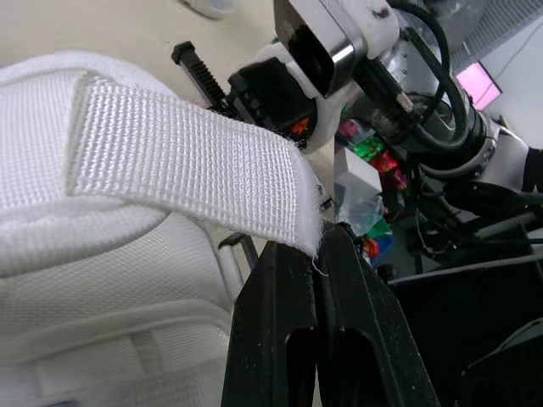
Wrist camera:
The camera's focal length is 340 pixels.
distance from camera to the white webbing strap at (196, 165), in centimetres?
roughly 6.8 centimetres
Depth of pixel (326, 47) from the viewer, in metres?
roughly 0.121 metres
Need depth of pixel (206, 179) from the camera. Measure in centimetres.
roughly 6.8 centimetres
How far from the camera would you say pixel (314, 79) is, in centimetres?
roughly 14.6 centimetres
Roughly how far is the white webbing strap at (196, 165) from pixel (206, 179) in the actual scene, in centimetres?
roughly 0.3 centimetres
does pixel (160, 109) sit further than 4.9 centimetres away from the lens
yes
